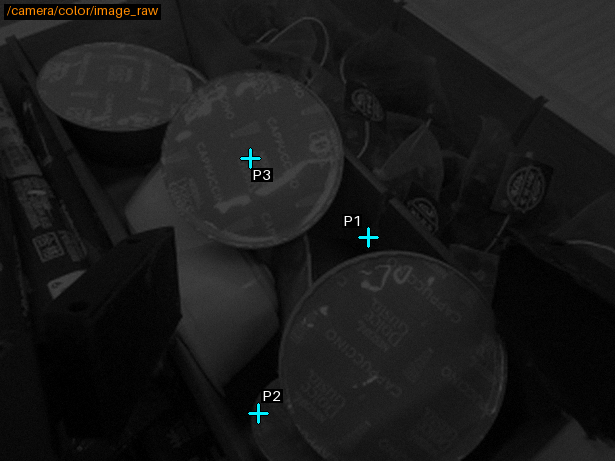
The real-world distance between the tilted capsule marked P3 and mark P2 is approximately 7.4 cm.
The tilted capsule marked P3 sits 12.3 cm from the camera.
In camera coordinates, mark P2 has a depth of 12.0 cm.
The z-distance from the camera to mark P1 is 13.8 cm.
